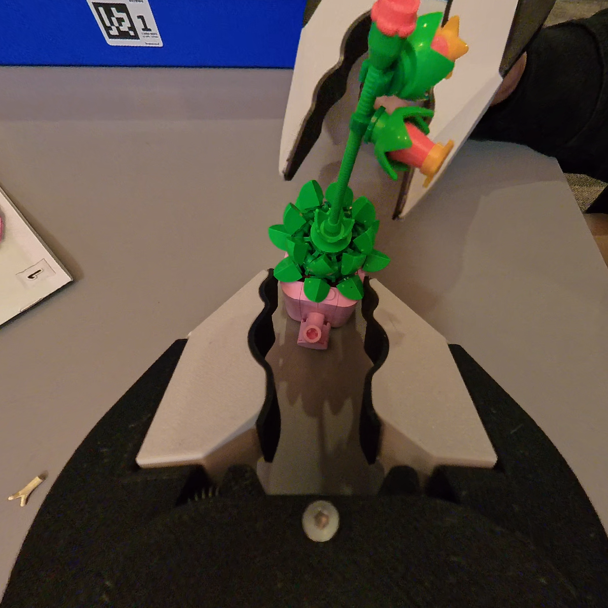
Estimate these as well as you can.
Q: I need the depth offset of the point at column 156, row 50 relative to the point at column 162, row 194, please. Roughly is fine.
A: 4 cm.
Q: What's the camera depth reading for the point at column 223, row 373? Roughly is fine.
A: 8 cm.
Q: Please report the distance between the lens and the point at column 445, row 474. Roughly is fine.
A: 6 cm.
Q: The point at column 566, row 49 — depth? Roughly is fine.
A: 21 cm.
Q: depth of the point at column 127, row 417
Roughly is fine.
A: 7 cm.
Q: Give the depth of the point at column 83, row 10 relative to the camera. Roughly is fine.
A: 23 cm.
